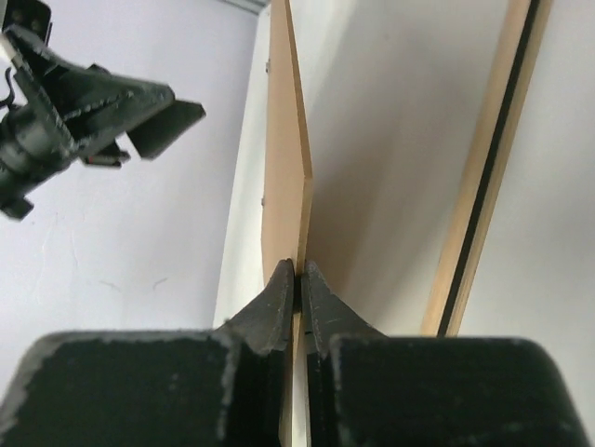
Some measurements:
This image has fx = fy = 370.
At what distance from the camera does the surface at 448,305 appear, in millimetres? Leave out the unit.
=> 248
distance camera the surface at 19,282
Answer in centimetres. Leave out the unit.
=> 66.1
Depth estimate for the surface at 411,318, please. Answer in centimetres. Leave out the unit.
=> 27.9
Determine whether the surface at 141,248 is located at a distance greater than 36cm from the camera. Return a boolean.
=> true
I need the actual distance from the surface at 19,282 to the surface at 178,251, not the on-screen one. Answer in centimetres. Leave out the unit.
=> 28.4
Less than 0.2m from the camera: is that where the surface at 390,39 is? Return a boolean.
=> false
